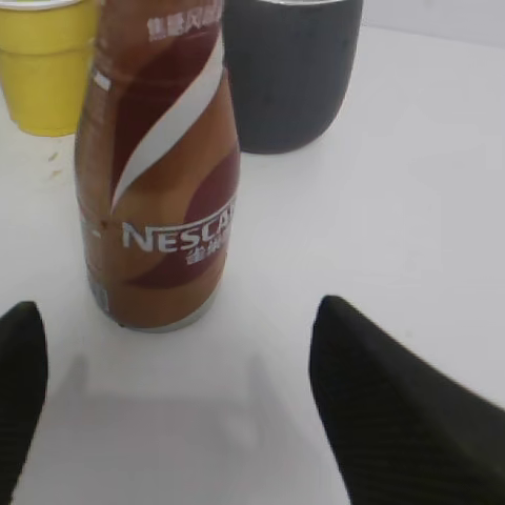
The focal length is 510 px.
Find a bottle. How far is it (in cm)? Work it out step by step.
Pixel: (159, 189)
Edge pixels: (75, 166), (239, 166)
Size in the image = 239 - 75 = 164 px
Physical size ≈ 5.1 cm
Distance from the camera = focal length · physical size / size in the image = 510 · 5.1 / 164 = 15.9 cm
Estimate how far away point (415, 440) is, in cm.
7.5
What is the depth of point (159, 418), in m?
0.183
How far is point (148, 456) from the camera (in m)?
0.174
